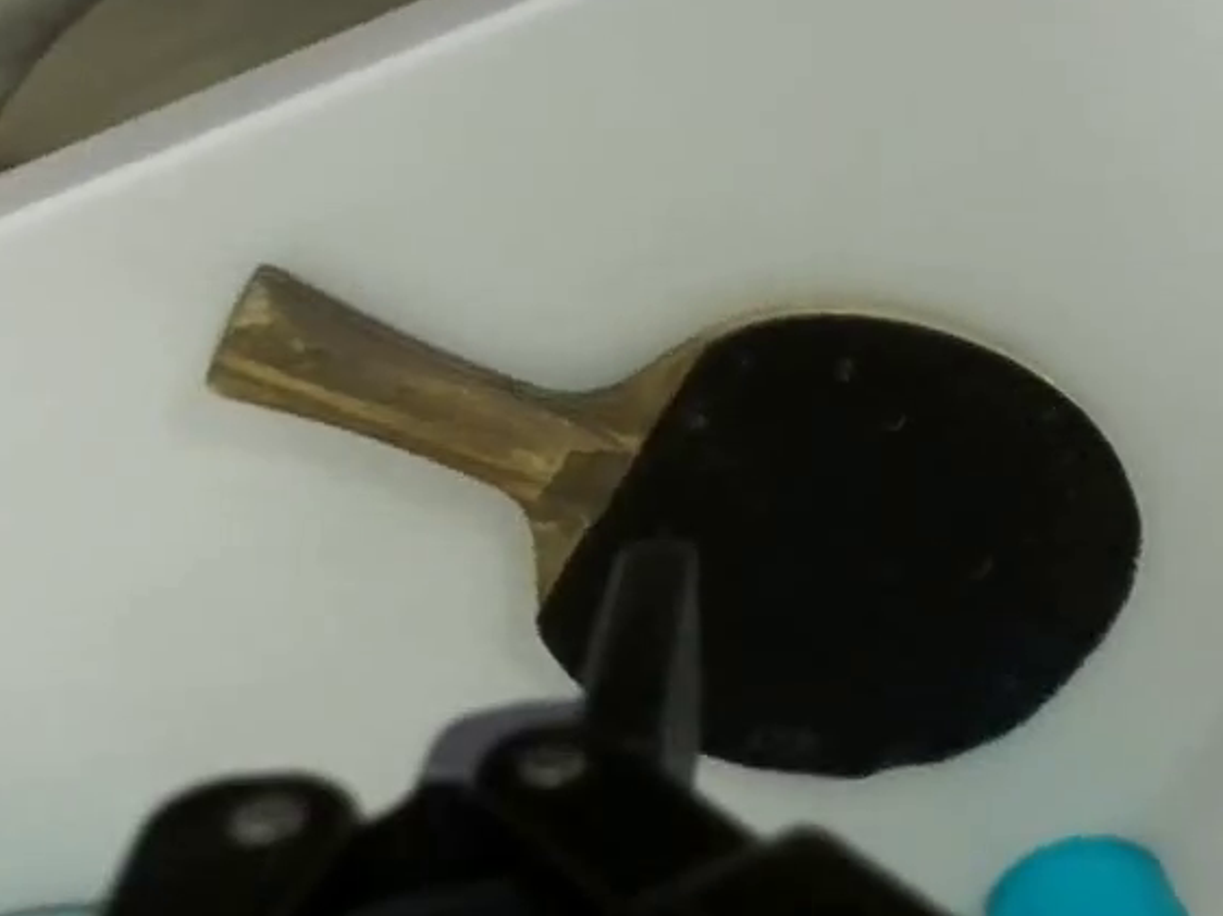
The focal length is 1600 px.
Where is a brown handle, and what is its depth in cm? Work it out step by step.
Position in the image: (314, 362)
Edges: (229, 322), (564, 464)
Size in pixels = sqrt((564 - 229)**2 + (464 - 322)**2) = 364 px
True size ~ 8.5 cm
Distance = focal length * true size / size in pixels = 1600 * 8.5 / 364 = 37.4 cm
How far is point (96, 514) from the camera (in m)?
0.409
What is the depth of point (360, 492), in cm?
41.6
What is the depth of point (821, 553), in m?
0.434
